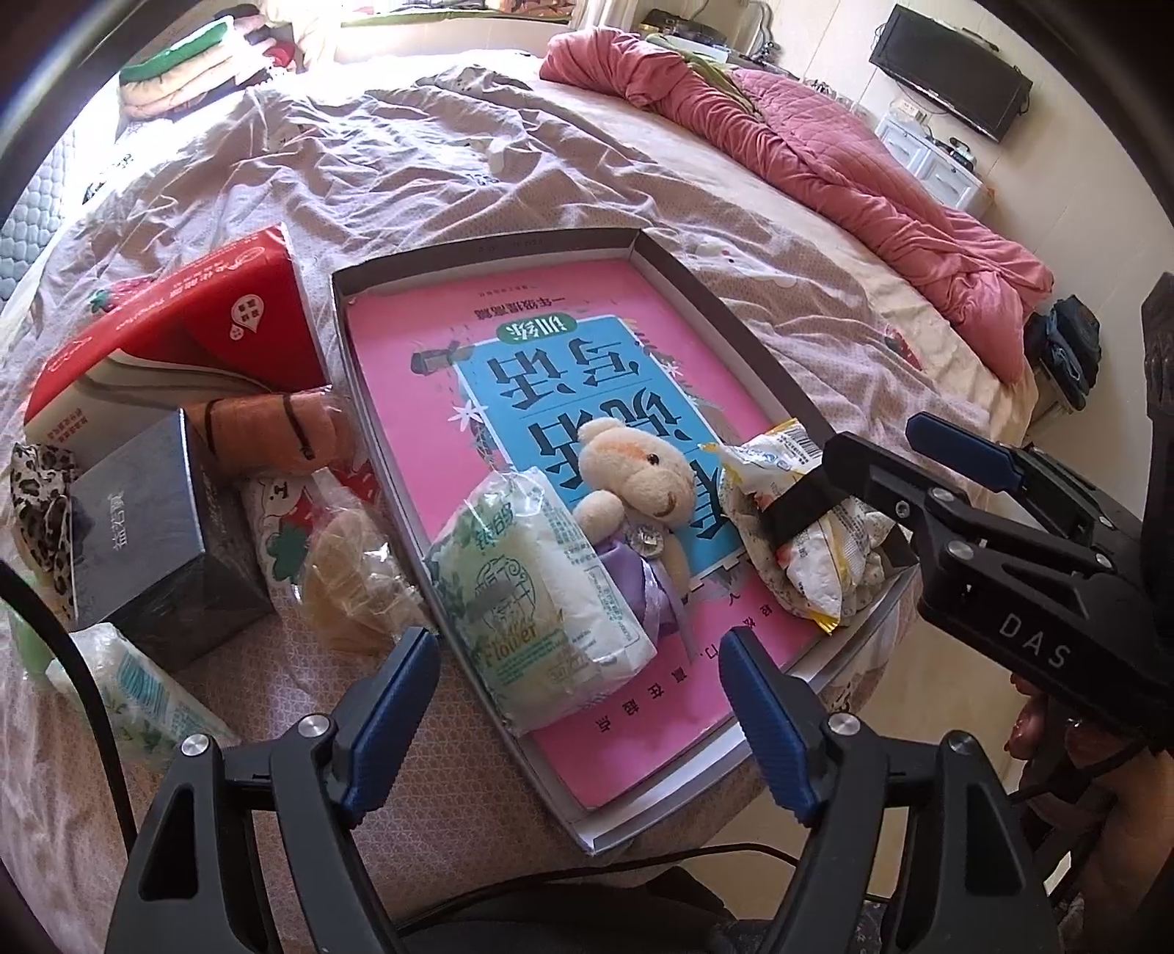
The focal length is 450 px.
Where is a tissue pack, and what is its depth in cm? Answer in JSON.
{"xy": [535, 587], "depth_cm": 13.5}
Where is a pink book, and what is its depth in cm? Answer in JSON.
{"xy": [587, 352], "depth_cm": 25.0}
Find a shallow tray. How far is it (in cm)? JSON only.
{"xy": [483, 253], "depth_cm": 25.0}
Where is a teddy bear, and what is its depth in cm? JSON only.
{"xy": [638, 492], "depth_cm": 17.0}
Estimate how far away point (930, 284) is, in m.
0.501
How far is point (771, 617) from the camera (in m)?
0.199
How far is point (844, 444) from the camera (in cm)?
12.7
